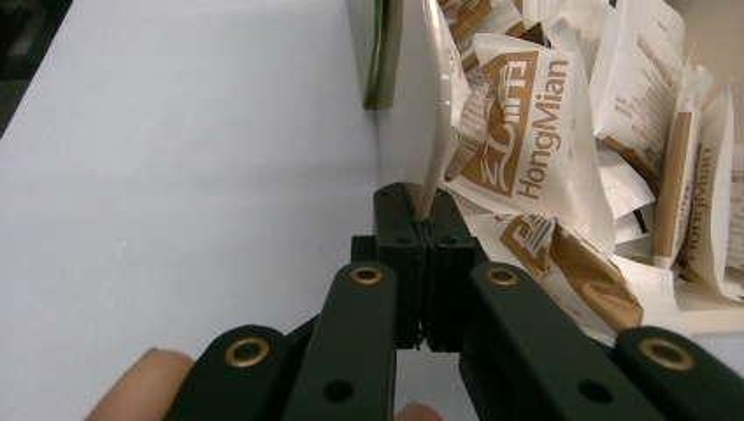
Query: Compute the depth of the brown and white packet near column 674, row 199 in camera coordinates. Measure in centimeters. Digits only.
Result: 11.5
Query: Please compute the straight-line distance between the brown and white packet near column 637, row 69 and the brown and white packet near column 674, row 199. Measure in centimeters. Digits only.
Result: 4.2
